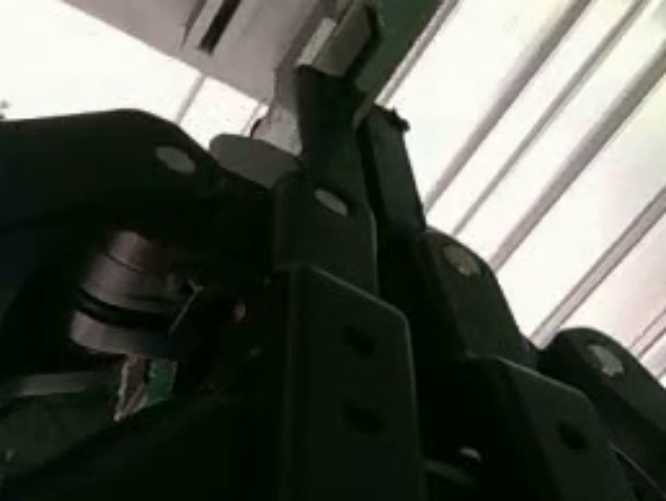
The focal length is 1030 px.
pixel [651, 161] z-depth: 40 centimetres
pixel [478, 303] or pixel [393, 153] nearer camera: pixel [478, 303]
pixel [419, 174] camera distance: 40 centimetres
